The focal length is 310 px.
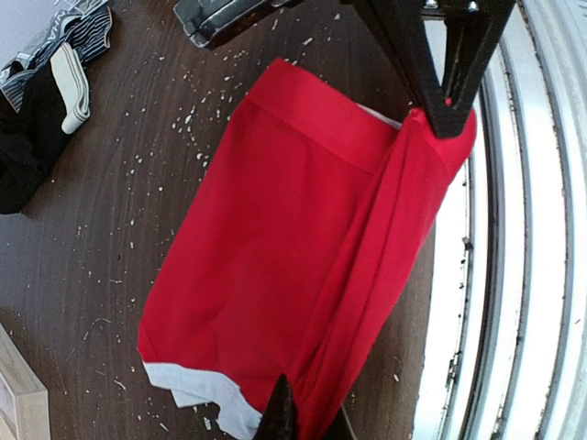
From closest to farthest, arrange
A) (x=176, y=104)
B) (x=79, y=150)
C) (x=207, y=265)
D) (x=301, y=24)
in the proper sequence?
(x=207, y=265), (x=301, y=24), (x=176, y=104), (x=79, y=150)

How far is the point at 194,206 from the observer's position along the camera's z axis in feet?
0.653

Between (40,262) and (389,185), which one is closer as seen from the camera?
(389,185)

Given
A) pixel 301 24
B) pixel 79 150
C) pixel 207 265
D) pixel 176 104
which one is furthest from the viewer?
pixel 79 150

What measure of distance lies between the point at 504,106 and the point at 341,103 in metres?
0.106

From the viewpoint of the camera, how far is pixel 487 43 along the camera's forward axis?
10.2 cm

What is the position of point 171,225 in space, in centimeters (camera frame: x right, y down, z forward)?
(-9.7, -0.2, 21.6)

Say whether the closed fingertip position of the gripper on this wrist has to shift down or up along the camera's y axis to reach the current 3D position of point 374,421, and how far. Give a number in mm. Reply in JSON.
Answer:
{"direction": "down", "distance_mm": 59}

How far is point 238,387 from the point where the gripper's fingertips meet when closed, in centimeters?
9.5

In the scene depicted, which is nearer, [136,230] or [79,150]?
[136,230]

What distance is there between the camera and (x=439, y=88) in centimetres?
11.6

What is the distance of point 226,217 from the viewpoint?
18.6 centimetres

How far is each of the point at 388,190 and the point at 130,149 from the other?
0.234 meters

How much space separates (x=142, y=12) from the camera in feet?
0.975

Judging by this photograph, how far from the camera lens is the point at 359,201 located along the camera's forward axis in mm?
162

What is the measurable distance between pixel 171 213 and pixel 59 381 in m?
0.262

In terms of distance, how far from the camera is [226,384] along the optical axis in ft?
0.568

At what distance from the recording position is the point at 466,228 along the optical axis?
6.33 inches

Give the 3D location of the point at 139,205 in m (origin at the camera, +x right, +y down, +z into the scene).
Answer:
(-0.134, -0.019, 0.231)

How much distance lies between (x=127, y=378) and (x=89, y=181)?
19.6 cm

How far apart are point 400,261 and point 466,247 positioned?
0.207ft

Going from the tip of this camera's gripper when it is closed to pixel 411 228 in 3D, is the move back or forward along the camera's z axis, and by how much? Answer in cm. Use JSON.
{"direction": "forward", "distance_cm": 3.5}

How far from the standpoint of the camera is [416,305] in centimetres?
15.6

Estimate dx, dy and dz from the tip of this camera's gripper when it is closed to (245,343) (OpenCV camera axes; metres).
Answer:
(-0.033, 0.013, 0.072)

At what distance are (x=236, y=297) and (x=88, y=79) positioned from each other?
1.203 ft

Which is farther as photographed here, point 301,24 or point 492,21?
point 301,24

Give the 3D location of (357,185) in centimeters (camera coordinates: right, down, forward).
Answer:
(3.0, -2.4, 16.5)
